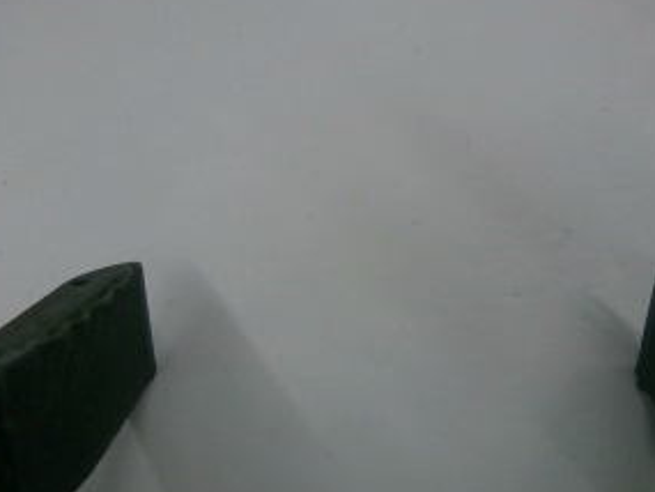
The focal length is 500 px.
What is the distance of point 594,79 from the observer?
13.2 cm

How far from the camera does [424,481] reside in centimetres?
9.6

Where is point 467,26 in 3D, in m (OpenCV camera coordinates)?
(0.041, -0.064, 0.143)

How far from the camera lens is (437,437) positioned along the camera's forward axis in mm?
99

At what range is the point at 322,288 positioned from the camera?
11.2 centimetres

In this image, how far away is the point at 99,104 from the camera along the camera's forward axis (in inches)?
5.38

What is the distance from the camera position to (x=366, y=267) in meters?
0.113

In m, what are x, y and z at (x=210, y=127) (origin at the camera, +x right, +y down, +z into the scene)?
(-0.030, -0.031, 0.132)

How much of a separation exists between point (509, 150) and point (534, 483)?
7.6cm

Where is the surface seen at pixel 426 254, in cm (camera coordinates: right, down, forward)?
(2.3, 0.2, 11.4)

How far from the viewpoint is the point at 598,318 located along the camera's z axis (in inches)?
4.18

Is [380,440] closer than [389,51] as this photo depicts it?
Yes

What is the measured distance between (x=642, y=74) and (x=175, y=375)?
0.141m

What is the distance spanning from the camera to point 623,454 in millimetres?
95

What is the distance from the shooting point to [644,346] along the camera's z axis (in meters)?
0.096

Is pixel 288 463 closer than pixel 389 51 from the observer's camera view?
Yes

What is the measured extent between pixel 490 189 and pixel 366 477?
0.071m

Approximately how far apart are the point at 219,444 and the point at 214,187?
0.195 ft

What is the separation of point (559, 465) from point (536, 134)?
3.07 inches
